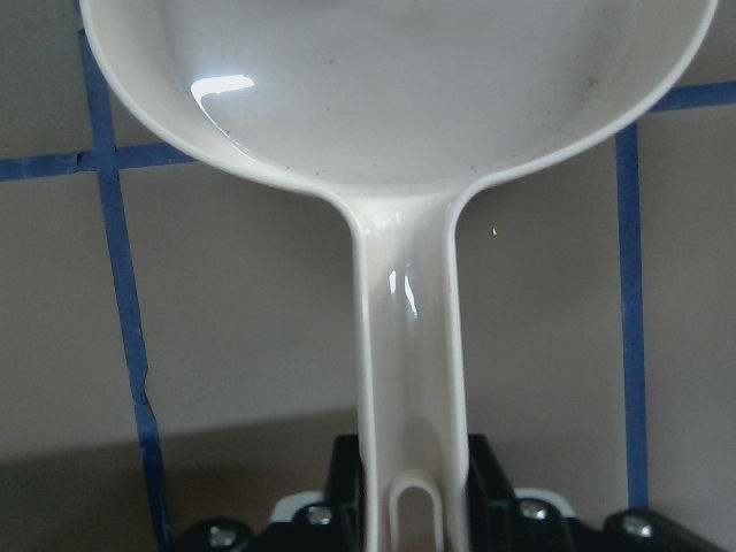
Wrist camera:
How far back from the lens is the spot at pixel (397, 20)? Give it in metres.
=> About 0.214 m.
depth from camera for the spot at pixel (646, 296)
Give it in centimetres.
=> That's 25.4 cm.
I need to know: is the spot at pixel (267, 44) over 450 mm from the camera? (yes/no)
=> No
